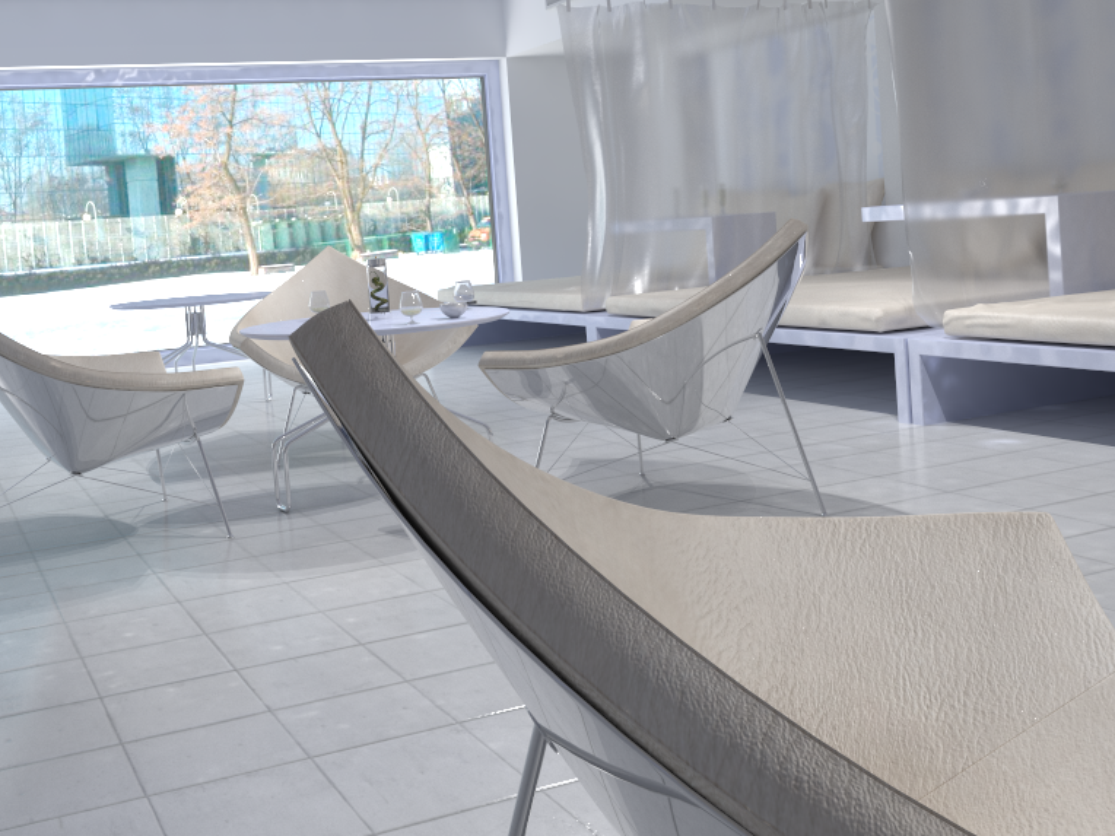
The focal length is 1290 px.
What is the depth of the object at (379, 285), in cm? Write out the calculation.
Edge pixels: (375, 255), (380, 314)
Real span ≈ 18.4 cm
Span in pixels = √((380 - 375)² + (314 - 255)²) = 59 px
Depth = focal length · real span / span in pixels = 1290 · 18.4 / 59 = 402.3 cm
